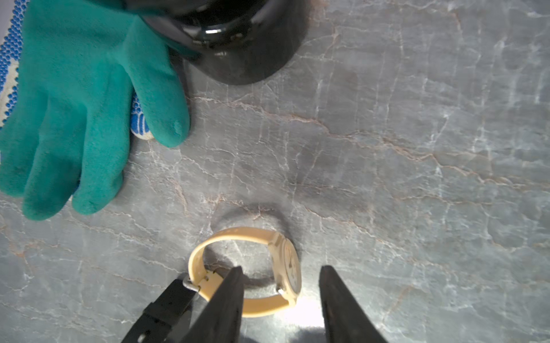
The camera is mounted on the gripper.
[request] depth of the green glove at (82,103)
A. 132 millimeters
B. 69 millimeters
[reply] A.
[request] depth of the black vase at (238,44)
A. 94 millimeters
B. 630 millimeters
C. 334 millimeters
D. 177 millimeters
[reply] A.
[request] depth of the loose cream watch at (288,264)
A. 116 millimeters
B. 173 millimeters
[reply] A.
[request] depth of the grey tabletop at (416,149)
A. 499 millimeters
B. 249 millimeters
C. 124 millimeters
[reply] C.
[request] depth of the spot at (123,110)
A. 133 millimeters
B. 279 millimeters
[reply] A.
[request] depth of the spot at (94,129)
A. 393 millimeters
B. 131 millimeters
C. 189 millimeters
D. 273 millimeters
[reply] B.
